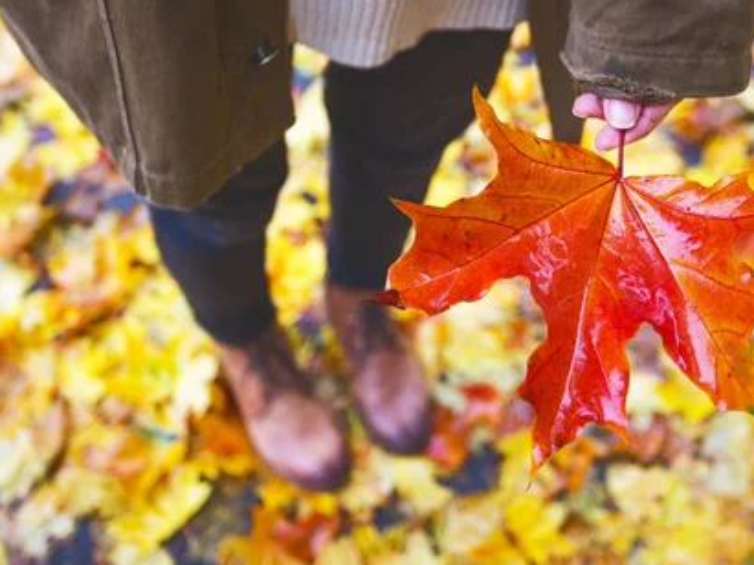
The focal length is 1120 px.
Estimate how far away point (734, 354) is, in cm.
70.2
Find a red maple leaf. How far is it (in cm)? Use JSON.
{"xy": [602, 274], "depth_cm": 72.9}
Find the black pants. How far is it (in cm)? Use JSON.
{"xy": [360, 182], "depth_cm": 105.0}
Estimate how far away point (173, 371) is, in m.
1.216
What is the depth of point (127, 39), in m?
0.694
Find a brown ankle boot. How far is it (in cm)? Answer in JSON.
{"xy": [382, 371], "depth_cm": 122.1}
